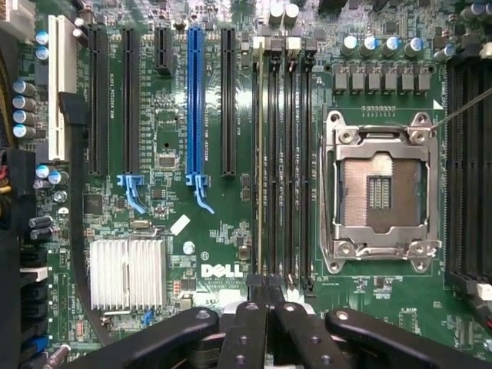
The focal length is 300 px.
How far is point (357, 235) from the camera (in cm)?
18.8
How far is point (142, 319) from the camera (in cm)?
19.3
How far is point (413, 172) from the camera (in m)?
0.191
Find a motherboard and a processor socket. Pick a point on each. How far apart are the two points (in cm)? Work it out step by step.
Motherboard: at (169, 115), depth ≈ 19.3 cm
Processor socket: at (381, 192), depth ≈ 19.2 cm
Difference across the image ≈ 14.4 cm
Depth difference = 19.3 - 19.2 = 0.1 cm
Distance = √(difference across the image² + depth difference²) = √(14.4² + 0.1²) = 14.4 cm
